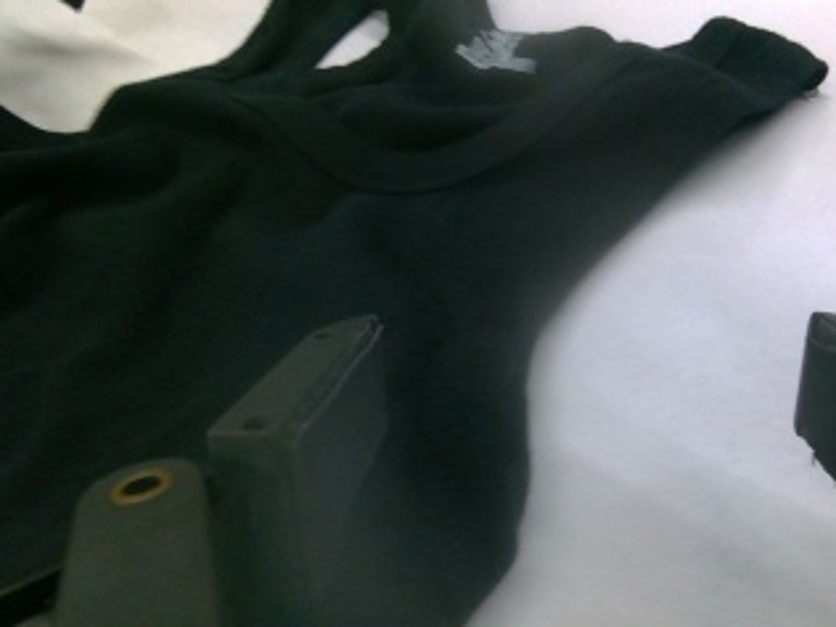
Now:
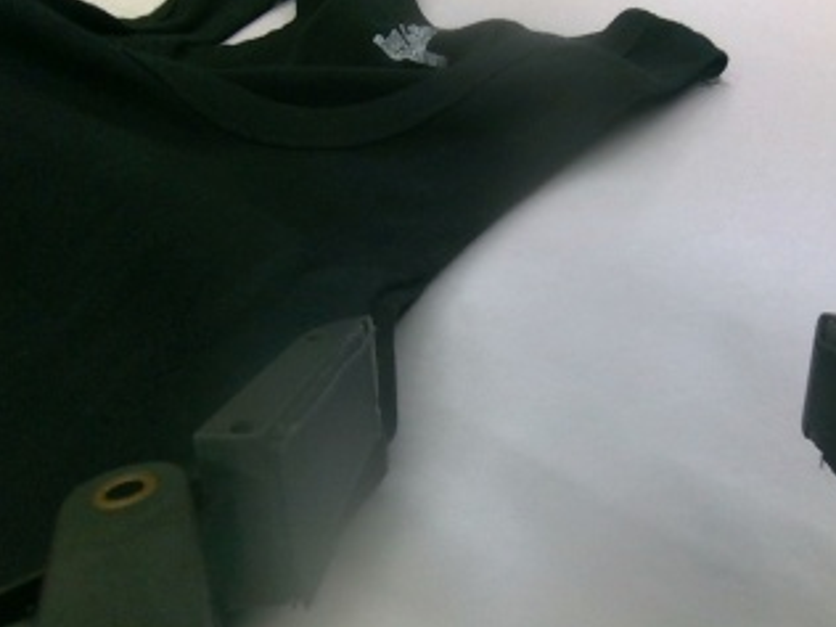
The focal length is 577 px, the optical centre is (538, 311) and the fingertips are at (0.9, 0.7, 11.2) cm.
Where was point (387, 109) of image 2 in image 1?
[483, 144]
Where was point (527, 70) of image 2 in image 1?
[619, 90]
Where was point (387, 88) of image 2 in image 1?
[482, 123]
